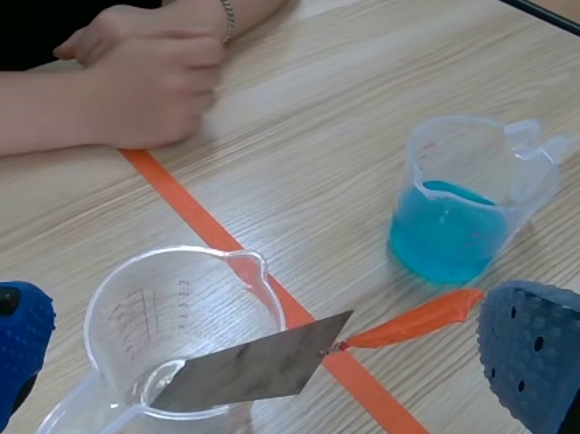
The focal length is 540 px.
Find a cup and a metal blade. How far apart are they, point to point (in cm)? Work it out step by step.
Cup: at (480, 174), depth: about 38.9 cm
Metal blade: at (276, 366), depth: about 22.0 cm
Gap across the image: about 20.0 cm
Depth gap = 38.9 - 22.0 = 16.9 cm
Straight-line distance = sqrt(gap across the image^2 + depth gap^2) = sqrt(20.0^2 + 16.9^2) = 26.2 cm
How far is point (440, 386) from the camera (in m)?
0.333
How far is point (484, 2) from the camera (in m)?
0.659
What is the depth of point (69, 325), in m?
0.351
